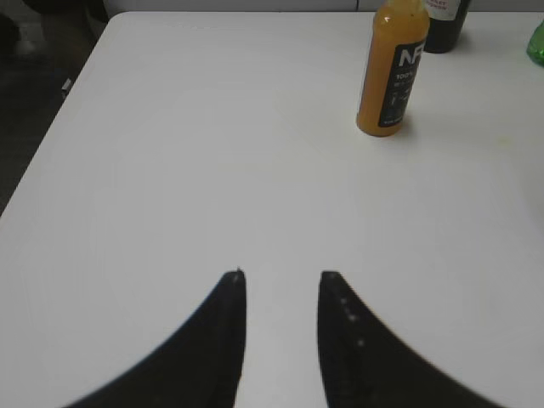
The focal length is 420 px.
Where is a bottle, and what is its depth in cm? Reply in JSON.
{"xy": [401, 20], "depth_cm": 33.3}
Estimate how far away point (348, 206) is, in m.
0.376
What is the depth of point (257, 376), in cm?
28.8
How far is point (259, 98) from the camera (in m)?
0.484
